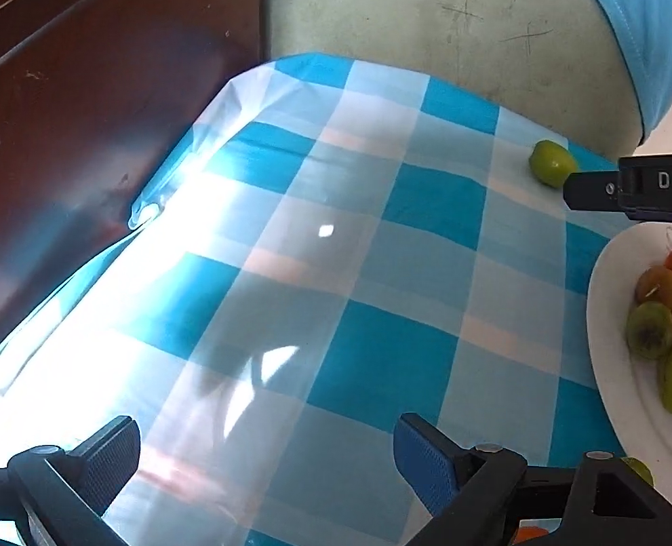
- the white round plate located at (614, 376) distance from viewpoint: 8.5 inches.
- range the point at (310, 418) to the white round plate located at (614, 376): 5.8 inches.
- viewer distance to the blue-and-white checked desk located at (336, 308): 9.3 inches.
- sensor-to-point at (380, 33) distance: 13.6 inches.
